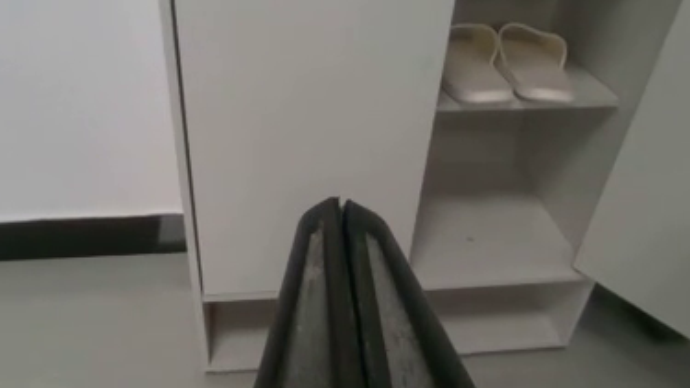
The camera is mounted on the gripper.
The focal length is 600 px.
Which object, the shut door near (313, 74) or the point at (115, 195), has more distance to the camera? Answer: point at (115, 195)
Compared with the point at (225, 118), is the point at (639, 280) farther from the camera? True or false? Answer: true
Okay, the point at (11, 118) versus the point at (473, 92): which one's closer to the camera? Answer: point at (473, 92)
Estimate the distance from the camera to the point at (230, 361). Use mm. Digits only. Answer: 726
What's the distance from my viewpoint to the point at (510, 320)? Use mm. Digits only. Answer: 837
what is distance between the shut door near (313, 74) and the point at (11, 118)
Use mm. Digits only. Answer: 461
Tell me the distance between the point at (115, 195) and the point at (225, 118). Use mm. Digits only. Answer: 398
